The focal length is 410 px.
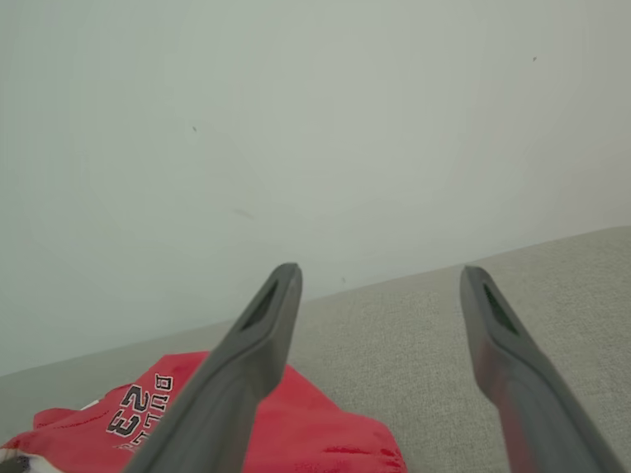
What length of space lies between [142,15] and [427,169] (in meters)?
0.508

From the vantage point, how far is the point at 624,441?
0.645 ft

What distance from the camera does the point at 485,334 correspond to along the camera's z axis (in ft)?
0.266

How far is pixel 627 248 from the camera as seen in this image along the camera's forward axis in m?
0.373

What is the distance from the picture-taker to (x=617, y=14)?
1.703 ft

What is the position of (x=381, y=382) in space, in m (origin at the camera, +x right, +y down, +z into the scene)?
(0.051, 0.111, 0.308)

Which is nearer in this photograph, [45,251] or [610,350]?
[610,350]

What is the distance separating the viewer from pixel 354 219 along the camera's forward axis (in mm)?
715

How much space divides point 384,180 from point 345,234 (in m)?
0.122

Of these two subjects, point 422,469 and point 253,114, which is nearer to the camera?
point 422,469

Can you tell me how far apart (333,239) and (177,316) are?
351 mm

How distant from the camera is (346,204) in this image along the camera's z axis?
2.315 feet

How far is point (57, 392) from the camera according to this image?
1.626 ft

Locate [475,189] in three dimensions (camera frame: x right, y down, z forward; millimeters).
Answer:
(271, -79, 656)

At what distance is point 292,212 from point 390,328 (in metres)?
0.391

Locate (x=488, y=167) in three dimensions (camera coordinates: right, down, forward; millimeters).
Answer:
(287, -114, 638)

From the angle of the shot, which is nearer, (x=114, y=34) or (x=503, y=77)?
(x=503, y=77)

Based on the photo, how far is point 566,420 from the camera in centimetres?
6.0

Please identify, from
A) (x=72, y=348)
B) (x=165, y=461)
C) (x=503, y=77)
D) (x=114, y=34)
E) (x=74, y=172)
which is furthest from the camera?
(x=72, y=348)

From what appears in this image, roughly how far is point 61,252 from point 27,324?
200 millimetres

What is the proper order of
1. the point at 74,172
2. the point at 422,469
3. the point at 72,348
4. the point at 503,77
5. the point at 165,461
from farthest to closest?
the point at 72,348 > the point at 74,172 > the point at 503,77 > the point at 422,469 > the point at 165,461

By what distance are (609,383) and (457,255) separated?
482 mm

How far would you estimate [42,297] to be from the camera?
88.8 cm
